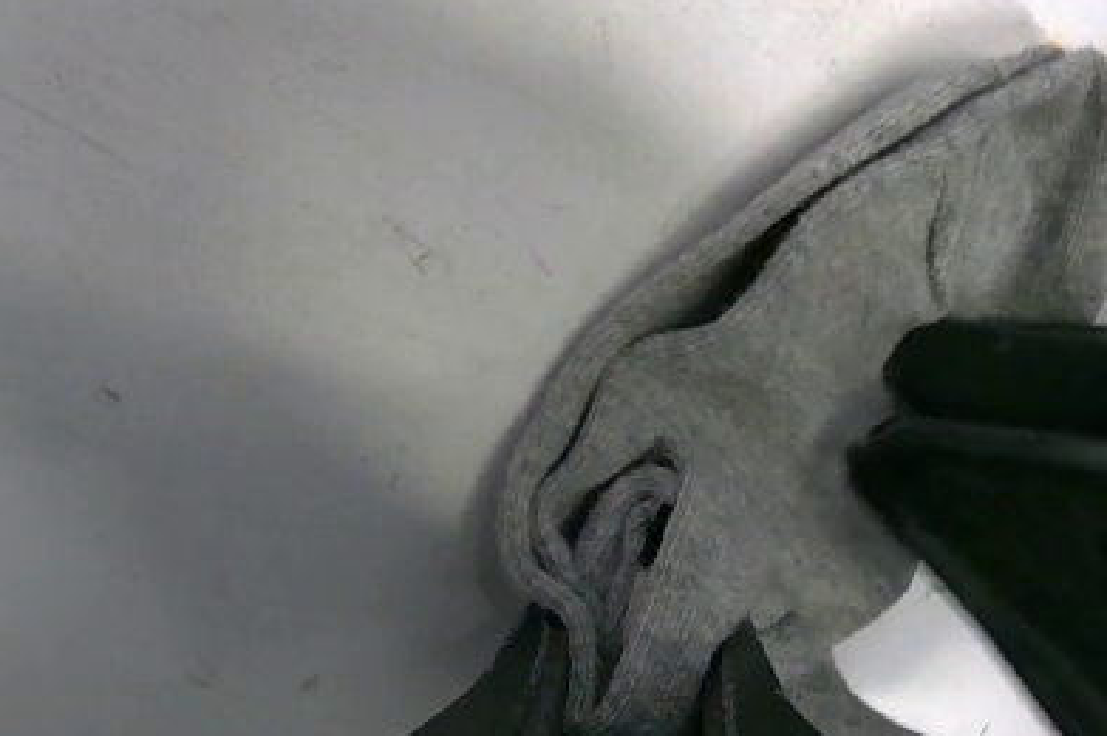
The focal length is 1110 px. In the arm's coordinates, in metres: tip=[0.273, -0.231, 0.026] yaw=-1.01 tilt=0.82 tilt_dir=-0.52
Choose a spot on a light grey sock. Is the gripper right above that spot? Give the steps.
Light grey sock: at (678, 505)
Spot straight below the gripper: (612, 604)
Gap right in the image ≈ 0.011 m
Gap up in the image ≈ 0.013 m
Image right, in the arm's axes = (cos(yaw), sin(yaw)) = (cos(-1.01), sin(-1.01)) = (0.532, -0.847)
Image up, in the arm's axes = (-sin(yaw), cos(yaw)) = (0.847, 0.532)
Move = gap right × image right + gap up × image up = 0.011 × (0.532, -0.847) + 0.013 × (0.847, 0.532) = (0.017, -0.002) m
Target = tip + move = (0.273, -0.231) + (0.017, -0.002) = (0.290, -0.233) m
Length of the move = √(0.017² + (-0.002)²) = 0.017 m
Lined up (within 0.02 m)? 0.017 < 0.02, so yes
